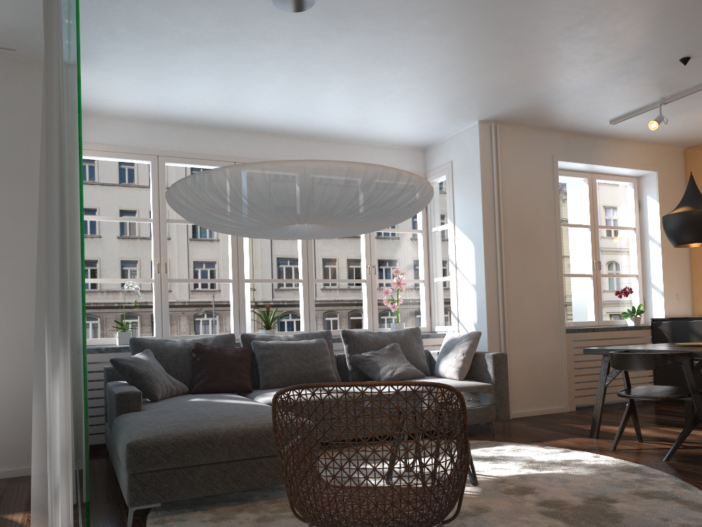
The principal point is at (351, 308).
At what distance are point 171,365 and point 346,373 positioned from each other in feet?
5.06

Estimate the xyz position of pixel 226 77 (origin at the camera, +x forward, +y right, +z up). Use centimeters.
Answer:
(451, -93, 172)

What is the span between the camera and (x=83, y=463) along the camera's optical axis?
171 cm

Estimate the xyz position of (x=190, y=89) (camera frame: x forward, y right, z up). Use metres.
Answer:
(4.71, -1.25, 1.70)

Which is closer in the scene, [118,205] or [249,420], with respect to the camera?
[249,420]

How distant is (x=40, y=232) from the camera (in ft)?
8.27

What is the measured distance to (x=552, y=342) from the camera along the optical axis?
19.4ft

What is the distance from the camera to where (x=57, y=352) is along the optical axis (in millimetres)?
2501

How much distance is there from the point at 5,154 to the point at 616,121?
5.16 meters

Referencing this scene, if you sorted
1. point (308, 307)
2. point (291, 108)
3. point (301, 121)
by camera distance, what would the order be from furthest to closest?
point (308, 307), point (301, 121), point (291, 108)

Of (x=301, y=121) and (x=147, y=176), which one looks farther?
(x=147, y=176)

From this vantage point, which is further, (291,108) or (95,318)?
(95,318)

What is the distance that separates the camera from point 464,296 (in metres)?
5.92

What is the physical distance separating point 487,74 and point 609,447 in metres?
2.88

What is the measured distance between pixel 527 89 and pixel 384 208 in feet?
8.56

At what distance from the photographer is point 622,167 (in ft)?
21.1

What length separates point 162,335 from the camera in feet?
17.4

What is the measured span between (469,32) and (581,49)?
0.90 metres

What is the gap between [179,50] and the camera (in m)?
4.05

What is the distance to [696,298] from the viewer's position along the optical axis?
6.76 m

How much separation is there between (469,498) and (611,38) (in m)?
3.19

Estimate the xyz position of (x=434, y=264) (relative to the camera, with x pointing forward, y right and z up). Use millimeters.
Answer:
(19141, 2652, 1407)

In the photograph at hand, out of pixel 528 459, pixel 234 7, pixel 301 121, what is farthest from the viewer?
pixel 301 121
